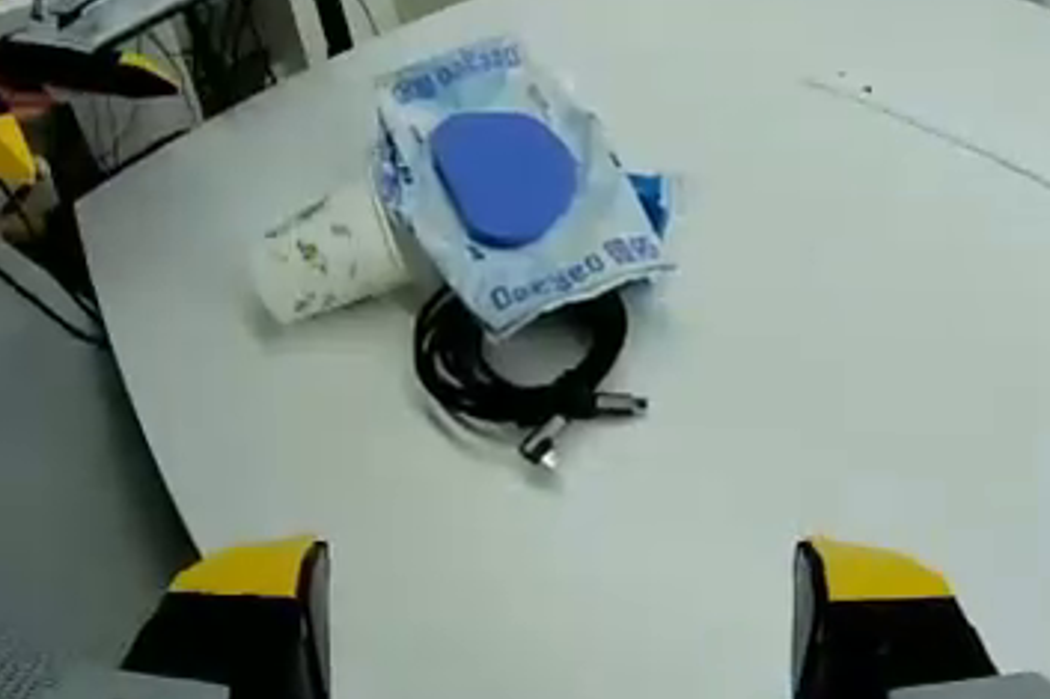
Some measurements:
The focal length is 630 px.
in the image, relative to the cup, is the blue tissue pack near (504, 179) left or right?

Right.

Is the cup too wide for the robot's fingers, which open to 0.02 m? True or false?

True.

